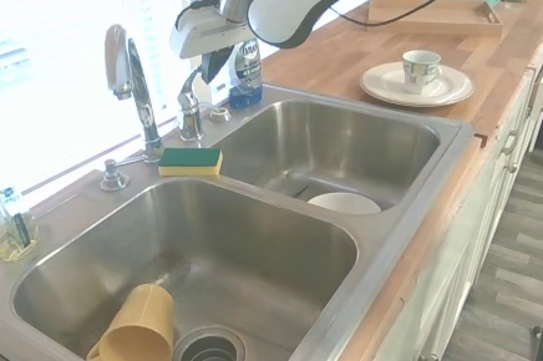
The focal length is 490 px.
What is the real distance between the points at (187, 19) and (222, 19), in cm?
5.7
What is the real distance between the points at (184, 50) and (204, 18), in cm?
6.0
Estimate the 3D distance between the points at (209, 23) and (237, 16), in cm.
4.2
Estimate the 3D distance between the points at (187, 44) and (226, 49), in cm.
10.3
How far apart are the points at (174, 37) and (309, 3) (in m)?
0.246
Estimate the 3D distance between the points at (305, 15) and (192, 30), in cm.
20.5
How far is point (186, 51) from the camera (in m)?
0.753
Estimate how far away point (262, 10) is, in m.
0.602
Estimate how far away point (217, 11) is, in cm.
73.4
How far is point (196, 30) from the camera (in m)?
0.727
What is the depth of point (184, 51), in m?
0.751
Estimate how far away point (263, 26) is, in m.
0.615
